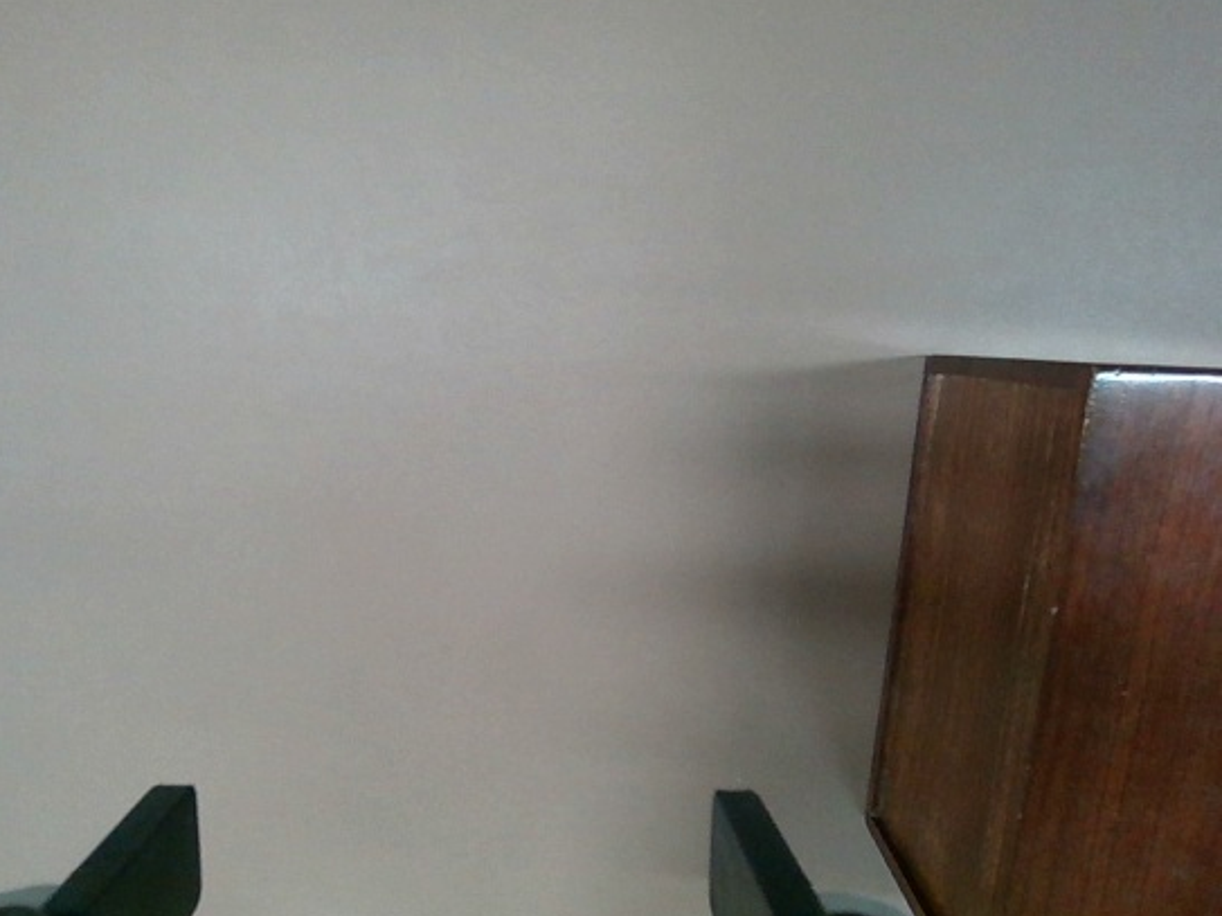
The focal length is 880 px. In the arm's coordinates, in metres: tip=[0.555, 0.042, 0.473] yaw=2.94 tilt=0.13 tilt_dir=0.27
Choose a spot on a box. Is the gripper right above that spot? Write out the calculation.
Box: pixel (1054, 678)
Going straight down, the gripper lands at: (573, 495)
Gap right in the picture ≈ 0.237 m
Gap up in the picture ≈ -0.059 m
Picture right, in the arm's axes = (cos(yaw), sin(yaw)) = (cos(2.94), sin(2.94)) = (-0.980, 0.200)
Picture up, in the arm's axes = (-sin(yaw), cos(yaw)) = (-0.200, -0.980)
Move = gap right · picture right + gap up · picture up = 0.237 · (-0.980, 0.200) + (-0.059) · (-0.200, -0.980) = (-0.220, 0.105) m
Goal = tip + move = (0.555, 0.042) + (-0.220, 0.105) = (0.335, 0.147) m
Length of the move = √((-0.220)² + 0.105²) = 0.244 m
Lined up (within 0.02 m)? 0.244 ≥ 0.02, so no
